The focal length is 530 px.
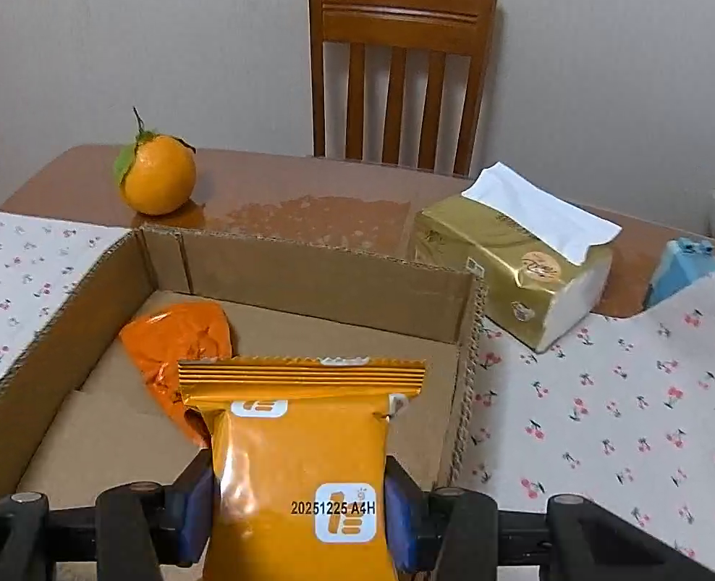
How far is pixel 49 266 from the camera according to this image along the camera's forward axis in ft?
1.46

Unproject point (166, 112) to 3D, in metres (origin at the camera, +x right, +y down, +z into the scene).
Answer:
(-0.497, -0.486, 1.327)

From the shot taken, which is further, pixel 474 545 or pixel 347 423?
pixel 347 423

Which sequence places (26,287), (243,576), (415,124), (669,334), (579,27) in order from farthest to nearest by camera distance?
1. (415,124)
2. (579,27)
3. (26,287)
4. (669,334)
5. (243,576)

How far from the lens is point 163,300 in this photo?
1.296 ft

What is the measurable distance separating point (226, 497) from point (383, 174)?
497mm

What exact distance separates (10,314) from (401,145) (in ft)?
3.09

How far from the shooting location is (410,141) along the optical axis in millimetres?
1170

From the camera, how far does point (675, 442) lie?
323mm

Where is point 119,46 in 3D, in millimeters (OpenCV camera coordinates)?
(-603, -659, 1219)

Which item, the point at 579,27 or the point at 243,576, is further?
the point at 579,27

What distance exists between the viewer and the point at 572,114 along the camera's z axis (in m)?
1.09

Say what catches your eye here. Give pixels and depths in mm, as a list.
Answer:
- orange fruit [158,180]: 477 mm
- gold tissue pack [521,272]: 364 mm

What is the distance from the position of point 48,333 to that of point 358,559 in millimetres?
264

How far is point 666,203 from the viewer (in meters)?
1.15

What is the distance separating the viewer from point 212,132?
1340mm

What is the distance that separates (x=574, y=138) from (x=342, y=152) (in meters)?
0.53

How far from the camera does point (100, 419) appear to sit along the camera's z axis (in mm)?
306
